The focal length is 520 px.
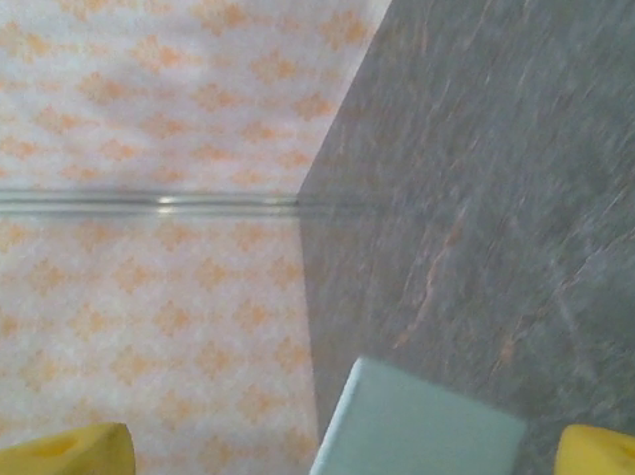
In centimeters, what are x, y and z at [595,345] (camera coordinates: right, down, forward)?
(13.7, 5.3, 24.6)

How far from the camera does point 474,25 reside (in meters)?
0.35

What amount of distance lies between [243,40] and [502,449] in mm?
512

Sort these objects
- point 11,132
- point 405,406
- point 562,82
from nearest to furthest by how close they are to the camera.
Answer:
point 405,406 → point 562,82 → point 11,132

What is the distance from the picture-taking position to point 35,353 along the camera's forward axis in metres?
0.78

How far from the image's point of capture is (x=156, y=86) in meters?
0.61

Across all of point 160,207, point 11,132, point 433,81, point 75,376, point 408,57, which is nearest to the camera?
point 433,81

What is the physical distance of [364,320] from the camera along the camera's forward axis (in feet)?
1.91

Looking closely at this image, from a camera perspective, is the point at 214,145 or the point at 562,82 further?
the point at 214,145

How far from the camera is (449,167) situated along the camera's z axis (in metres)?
0.39

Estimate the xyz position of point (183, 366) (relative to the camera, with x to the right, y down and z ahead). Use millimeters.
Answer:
(-209, 204, 820)

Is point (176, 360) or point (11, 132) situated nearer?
point (11, 132)

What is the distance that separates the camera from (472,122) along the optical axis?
14.13 inches

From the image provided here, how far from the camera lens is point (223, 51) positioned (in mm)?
559

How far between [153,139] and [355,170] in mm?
294

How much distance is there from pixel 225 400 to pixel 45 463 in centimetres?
78.2

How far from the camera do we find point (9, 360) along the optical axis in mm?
769

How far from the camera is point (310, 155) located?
79.2 cm

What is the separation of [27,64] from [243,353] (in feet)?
1.65

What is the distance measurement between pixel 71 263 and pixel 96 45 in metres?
0.41

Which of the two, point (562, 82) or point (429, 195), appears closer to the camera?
point (562, 82)

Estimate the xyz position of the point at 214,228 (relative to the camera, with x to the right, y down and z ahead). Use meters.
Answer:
(-0.176, -0.014, 0.904)

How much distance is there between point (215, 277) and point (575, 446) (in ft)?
2.70
